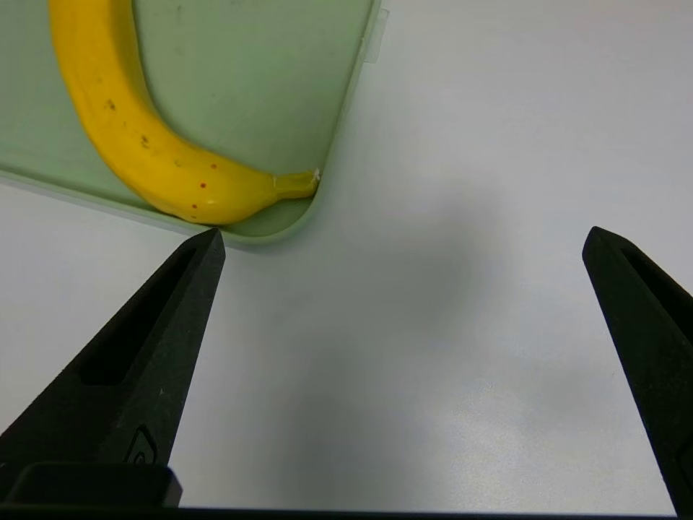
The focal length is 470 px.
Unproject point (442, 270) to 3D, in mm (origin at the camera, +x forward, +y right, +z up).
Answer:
(227, 47, -5)

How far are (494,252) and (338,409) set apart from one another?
0.11 metres

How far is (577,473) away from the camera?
208 mm

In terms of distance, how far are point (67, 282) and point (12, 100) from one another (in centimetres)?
10.6

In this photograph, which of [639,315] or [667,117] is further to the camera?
[667,117]

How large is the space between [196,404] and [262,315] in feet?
0.18

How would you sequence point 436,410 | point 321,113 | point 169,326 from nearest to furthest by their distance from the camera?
point 169,326 < point 436,410 < point 321,113

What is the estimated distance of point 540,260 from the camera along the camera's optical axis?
222mm

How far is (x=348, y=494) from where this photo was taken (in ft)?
0.72

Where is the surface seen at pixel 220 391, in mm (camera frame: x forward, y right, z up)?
(231, -62, -65)

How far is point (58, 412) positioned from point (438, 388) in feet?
0.59

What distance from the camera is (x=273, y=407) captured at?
0.747 feet

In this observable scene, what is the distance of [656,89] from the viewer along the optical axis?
0.23 metres

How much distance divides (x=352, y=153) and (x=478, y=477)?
167mm

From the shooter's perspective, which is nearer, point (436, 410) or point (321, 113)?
point (436, 410)

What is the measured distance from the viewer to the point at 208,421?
230mm

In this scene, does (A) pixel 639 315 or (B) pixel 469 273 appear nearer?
(A) pixel 639 315

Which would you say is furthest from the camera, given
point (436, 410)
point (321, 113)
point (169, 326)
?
point (321, 113)

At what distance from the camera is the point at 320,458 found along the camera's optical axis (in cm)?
22.2

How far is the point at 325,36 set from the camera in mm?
246

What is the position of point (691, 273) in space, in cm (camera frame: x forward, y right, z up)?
(21.4, 16.3, -0.6)

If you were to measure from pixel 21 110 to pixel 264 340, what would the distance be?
18.4cm

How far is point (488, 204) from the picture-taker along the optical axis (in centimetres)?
22.8
